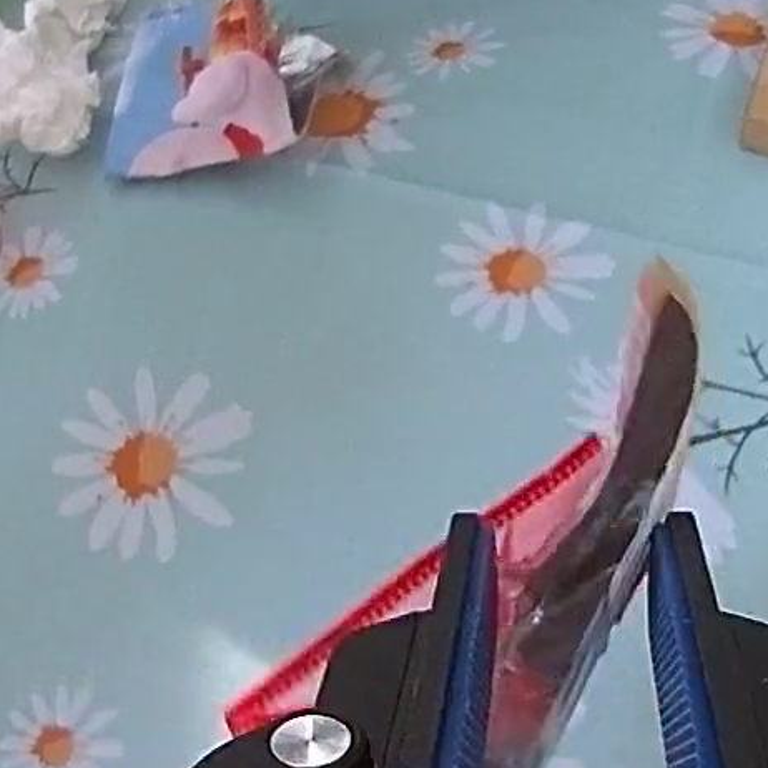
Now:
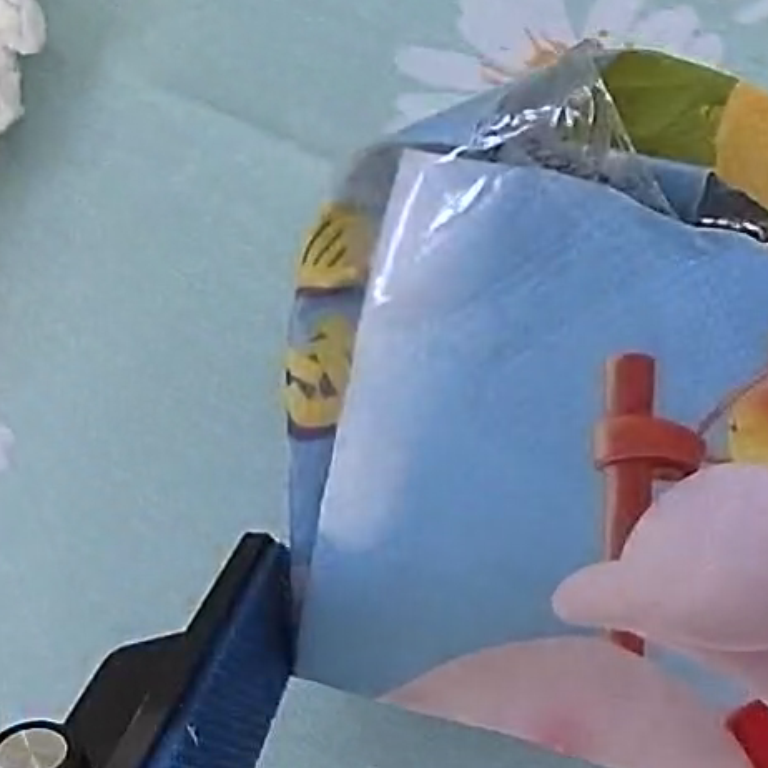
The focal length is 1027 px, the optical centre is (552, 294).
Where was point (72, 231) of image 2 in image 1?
[114, 182]
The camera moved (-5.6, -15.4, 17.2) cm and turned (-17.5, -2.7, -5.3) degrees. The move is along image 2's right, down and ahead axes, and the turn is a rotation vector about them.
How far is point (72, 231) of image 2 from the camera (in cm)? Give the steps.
In image 1: (114, 182)
Lens distortion: too large to triangulate
Depth ≈ 16.7 cm
